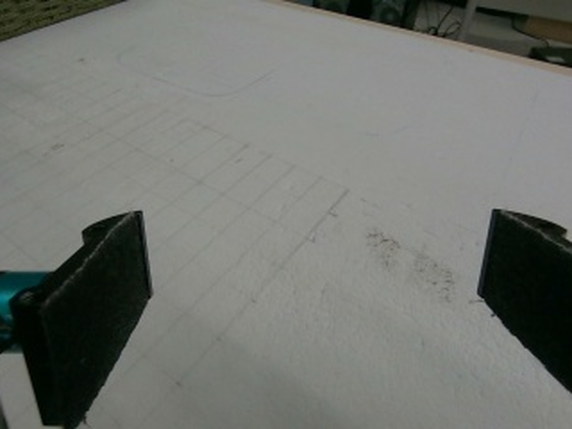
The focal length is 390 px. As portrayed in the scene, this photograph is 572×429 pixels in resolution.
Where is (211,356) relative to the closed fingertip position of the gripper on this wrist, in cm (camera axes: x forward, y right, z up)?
(4.8, -3.6, -5.3)

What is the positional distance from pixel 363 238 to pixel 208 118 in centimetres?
15.3

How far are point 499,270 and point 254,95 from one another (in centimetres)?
26.0

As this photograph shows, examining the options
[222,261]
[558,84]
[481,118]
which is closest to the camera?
[222,261]

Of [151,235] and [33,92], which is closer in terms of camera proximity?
[151,235]

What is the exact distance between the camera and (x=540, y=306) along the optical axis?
80mm

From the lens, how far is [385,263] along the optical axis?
19.8cm

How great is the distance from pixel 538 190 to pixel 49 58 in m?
0.421

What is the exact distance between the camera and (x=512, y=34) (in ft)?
7.093

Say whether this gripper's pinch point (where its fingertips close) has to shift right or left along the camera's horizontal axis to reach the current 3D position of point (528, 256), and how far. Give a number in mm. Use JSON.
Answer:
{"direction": "right", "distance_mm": 46}

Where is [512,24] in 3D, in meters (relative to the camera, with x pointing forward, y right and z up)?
(2.268, 1.301, 1.099)

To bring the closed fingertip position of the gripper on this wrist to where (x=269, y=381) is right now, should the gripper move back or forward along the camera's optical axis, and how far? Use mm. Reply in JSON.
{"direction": "forward", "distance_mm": 42}

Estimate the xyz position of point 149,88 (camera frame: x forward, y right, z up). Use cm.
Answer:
(32.1, -11.5, 10.6)

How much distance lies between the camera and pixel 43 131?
0.274 meters

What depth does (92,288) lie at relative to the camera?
7.2 centimetres

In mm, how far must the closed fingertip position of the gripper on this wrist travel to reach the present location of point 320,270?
85

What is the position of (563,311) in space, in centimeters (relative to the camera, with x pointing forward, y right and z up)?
(7.4, 5.2, -1.8)

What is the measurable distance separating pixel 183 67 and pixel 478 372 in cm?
32.6

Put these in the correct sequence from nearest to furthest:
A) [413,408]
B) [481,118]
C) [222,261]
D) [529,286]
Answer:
[529,286] < [413,408] < [222,261] < [481,118]

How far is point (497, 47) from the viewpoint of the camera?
204.0 cm

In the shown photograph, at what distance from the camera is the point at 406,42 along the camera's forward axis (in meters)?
0.406

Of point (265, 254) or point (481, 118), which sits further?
point (481, 118)

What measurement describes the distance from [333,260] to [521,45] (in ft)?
7.847

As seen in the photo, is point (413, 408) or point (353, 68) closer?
point (413, 408)

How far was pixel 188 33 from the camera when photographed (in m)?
0.410

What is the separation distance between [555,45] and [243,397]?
251.9 centimetres

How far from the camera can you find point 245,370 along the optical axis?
0.157 metres
